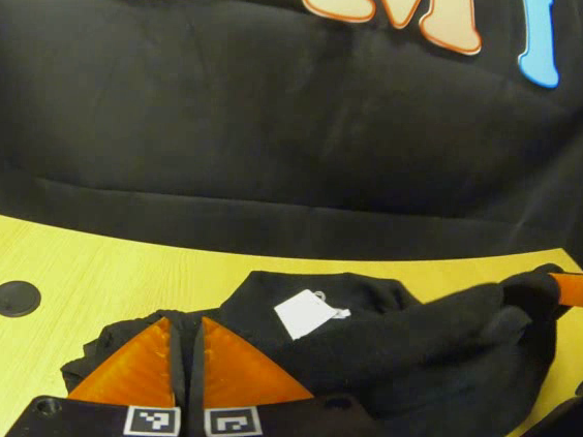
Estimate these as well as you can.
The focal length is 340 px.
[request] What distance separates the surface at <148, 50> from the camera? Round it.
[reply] ~14 in
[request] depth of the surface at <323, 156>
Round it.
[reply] ~19 in
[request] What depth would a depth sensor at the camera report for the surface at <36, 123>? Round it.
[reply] ~14 in
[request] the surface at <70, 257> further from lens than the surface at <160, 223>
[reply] no
